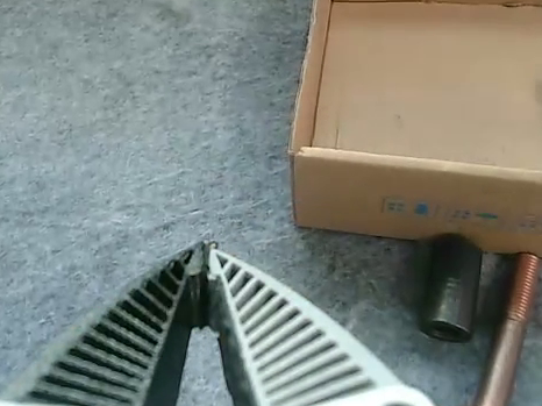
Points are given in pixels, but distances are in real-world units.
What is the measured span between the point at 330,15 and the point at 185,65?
0.274 feet

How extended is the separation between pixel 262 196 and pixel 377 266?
0.06m

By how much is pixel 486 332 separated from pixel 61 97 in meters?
0.23

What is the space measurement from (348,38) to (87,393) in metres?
0.23

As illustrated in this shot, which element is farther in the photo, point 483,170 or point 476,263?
point 476,263

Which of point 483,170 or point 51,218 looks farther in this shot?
point 51,218

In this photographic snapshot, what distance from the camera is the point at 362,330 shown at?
0.20 metres

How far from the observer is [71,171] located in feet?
0.80

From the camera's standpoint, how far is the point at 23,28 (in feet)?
1.00

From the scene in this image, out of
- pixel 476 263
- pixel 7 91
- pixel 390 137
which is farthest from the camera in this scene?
pixel 7 91

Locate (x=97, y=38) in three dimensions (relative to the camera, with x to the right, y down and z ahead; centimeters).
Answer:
(-10.0, -9.5, 29.3)

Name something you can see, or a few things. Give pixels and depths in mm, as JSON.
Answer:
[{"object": "bolt", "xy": [503, 361], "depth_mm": 181}, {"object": "sleeve", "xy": [450, 286], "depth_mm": 189}, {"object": "box", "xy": [448, 72], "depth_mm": 257}]

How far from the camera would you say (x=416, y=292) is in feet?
0.67

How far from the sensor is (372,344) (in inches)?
7.66

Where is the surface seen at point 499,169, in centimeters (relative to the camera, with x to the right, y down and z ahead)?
(7.2, -1.1, 17.2)

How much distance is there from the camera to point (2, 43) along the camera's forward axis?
0.30 m

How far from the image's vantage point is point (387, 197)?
0.19 meters

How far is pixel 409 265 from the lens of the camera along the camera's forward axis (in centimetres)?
20.9
